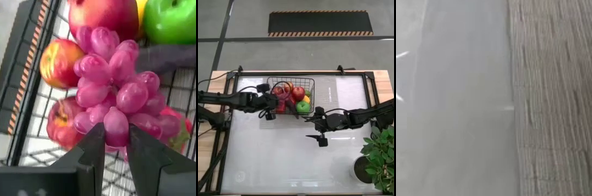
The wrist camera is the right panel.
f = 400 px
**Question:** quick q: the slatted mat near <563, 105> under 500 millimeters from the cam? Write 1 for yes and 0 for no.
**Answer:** 1

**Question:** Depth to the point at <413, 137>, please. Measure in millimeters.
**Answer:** 288

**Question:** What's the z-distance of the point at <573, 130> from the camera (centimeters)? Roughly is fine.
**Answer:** 32

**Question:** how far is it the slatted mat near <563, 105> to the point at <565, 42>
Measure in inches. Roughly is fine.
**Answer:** 3

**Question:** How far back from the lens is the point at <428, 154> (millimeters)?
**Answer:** 284

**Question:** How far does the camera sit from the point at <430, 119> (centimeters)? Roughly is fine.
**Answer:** 30

